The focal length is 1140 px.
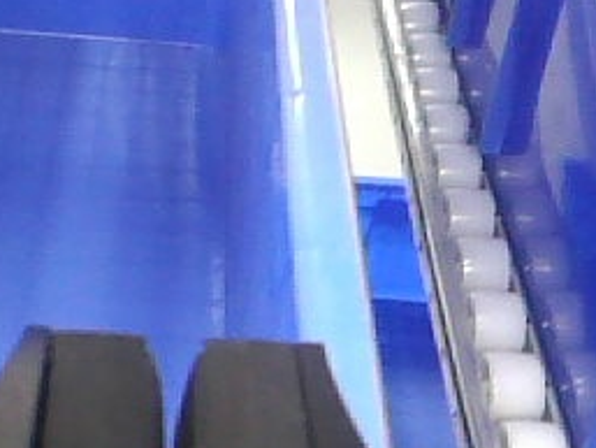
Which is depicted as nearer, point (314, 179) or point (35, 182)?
point (314, 179)

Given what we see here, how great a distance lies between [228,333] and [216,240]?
0.065 meters

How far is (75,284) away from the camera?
1.523 feet

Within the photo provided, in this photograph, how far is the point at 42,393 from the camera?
0.109 metres

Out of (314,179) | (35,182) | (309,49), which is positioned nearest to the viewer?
(314,179)

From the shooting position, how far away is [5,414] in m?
0.101

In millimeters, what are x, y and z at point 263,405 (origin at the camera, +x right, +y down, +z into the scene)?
(-3, 18, 113)

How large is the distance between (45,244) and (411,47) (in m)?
0.279

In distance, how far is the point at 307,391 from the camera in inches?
4.57

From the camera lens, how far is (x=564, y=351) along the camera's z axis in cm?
47.9

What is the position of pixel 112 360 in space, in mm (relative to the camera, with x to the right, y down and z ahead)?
(-19, 14, 119)

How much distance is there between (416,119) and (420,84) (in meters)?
0.025

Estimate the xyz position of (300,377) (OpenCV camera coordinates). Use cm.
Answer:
(0.0, 1.6, 11.9)

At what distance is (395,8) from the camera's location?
70.6 cm

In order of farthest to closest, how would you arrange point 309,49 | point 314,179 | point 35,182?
point 35,182, point 309,49, point 314,179

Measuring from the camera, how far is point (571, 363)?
469 millimetres

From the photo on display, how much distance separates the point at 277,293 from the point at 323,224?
0.026m

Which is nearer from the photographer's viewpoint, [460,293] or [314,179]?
[314,179]

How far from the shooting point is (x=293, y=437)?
0.108m

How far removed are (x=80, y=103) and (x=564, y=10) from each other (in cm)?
22.8

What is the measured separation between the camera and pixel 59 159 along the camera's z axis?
52.2 centimetres
